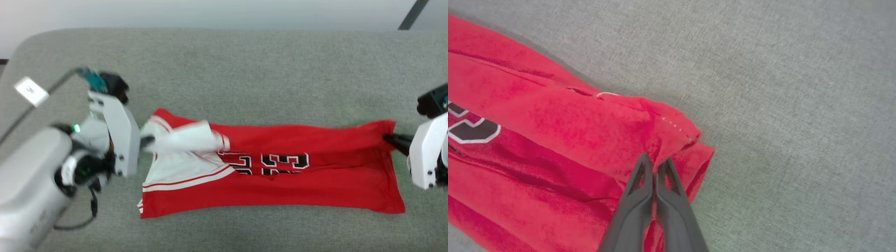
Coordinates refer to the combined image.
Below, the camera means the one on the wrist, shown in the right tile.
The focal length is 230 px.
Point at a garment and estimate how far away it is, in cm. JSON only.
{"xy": [508, 138], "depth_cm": 15.8}
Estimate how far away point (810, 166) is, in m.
0.16
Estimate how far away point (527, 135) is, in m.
0.15
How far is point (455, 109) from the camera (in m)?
0.16
